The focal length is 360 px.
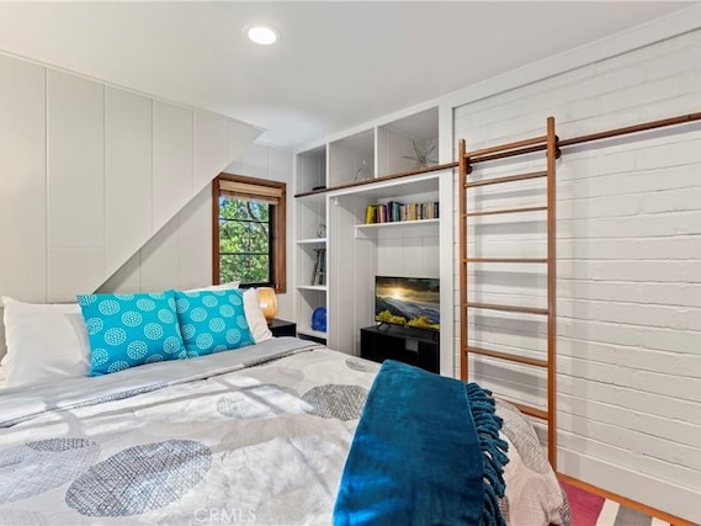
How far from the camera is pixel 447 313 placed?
104 inches

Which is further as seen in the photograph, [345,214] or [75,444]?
[345,214]

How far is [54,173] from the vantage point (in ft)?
6.81

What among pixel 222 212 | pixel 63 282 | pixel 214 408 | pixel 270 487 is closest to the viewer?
pixel 270 487

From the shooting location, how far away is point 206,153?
2.70 meters

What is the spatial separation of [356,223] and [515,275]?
1736 millimetres

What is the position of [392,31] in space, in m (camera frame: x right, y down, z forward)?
(0.22, -1.21, 1.87)

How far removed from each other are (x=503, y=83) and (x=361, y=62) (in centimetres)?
96

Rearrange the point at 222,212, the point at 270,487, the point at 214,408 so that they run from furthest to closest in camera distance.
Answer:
the point at 222,212
the point at 214,408
the point at 270,487

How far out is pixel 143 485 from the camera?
85 cm

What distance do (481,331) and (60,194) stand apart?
9.17ft

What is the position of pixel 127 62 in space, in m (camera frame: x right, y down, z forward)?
(-1.31, -1.18, 2.11)

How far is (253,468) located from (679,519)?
217 centimetres

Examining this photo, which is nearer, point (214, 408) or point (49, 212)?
point (214, 408)

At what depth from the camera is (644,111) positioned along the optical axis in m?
1.90

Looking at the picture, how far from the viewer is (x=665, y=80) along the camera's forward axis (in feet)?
6.02

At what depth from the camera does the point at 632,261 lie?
1920mm

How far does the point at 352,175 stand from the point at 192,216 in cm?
162

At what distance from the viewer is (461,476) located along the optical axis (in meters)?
0.88

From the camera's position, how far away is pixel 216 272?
3232 mm

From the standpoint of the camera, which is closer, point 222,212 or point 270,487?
point 270,487

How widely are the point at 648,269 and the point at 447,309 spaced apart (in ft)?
3.86

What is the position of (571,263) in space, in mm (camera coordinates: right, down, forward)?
(1305, 0, 2125)
